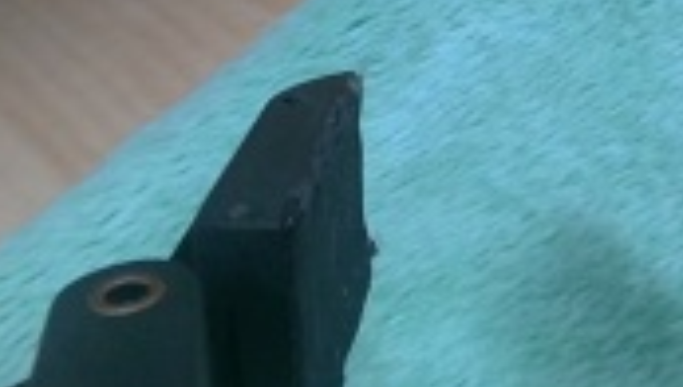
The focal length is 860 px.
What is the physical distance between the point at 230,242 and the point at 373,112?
8.9 centimetres

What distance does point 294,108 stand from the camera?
0.093 metres

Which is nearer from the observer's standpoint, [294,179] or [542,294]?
[294,179]

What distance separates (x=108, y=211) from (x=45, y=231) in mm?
13

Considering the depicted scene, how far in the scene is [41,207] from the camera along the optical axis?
0.173m

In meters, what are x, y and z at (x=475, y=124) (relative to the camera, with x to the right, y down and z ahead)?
(0.024, -0.012, 0.152)

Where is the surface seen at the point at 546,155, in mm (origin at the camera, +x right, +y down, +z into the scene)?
(36, -6, 146)

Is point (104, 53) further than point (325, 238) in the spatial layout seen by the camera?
Yes

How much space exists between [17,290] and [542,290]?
0.090 m

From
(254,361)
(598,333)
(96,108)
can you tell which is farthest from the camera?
(96,108)

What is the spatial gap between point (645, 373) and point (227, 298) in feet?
0.249

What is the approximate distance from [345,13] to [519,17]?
0.035 metres

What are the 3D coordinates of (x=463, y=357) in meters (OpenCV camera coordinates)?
(0.019, 0.025, 0.136)

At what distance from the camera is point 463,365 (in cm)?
13.5

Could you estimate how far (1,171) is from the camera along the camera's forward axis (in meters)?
0.180

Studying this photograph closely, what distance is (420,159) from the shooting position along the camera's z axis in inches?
5.99

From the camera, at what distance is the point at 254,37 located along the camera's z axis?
7.24 inches

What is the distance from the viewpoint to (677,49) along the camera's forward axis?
0.150 meters

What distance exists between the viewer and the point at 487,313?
0.450ft

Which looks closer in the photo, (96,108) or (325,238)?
(325,238)

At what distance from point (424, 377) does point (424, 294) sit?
0.043ft

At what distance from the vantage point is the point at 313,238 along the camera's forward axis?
0.256 feet

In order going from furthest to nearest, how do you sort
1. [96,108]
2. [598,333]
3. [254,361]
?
1. [96,108]
2. [598,333]
3. [254,361]
